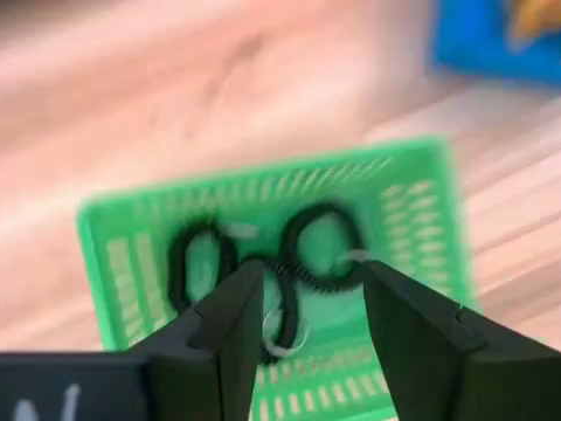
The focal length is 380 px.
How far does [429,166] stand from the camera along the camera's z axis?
165 millimetres

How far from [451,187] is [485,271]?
0.092 m

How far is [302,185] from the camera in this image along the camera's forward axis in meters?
0.192

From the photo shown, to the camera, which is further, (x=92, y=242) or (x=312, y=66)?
(x=312, y=66)

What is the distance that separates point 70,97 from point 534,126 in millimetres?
264

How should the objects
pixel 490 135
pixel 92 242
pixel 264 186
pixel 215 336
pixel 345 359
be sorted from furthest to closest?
1. pixel 490 135
2. pixel 345 359
3. pixel 264 186
4. pixel 92 242
5. pixel 215 336

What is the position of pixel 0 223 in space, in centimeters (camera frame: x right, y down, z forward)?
(-14.8, 0.7, 19.9)

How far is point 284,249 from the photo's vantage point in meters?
0.205

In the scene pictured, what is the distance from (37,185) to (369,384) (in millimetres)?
197

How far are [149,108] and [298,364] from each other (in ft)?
0.526

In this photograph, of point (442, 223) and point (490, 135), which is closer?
point (442, 223)

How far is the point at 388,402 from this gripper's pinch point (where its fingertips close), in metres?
0.090

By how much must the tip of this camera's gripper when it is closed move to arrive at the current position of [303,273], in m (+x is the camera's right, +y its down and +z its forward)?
(0.002, 0.014, 0.096)

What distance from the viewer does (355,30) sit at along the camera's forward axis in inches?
8.38

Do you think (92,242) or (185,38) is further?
(185,38)

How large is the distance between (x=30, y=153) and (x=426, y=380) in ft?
0.704

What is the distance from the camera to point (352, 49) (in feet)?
0.698

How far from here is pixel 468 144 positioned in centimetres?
21.9

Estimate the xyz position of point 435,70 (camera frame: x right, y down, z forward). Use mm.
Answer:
(89, -80, 217)

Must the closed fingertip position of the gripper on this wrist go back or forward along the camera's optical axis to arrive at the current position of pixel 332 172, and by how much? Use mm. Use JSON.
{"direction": "forward", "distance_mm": 65}

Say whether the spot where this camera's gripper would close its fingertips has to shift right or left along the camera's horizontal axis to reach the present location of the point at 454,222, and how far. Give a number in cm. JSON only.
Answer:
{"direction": "right", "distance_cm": 6.4}

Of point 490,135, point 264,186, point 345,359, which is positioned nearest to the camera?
point 264,186

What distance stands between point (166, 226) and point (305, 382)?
0.350ft

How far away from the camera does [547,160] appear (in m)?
0.223

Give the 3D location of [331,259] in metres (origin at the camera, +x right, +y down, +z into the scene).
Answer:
(0.028, 0.027, 0.212)

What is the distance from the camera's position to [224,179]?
0.154 meters

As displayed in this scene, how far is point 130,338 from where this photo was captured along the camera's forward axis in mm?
163
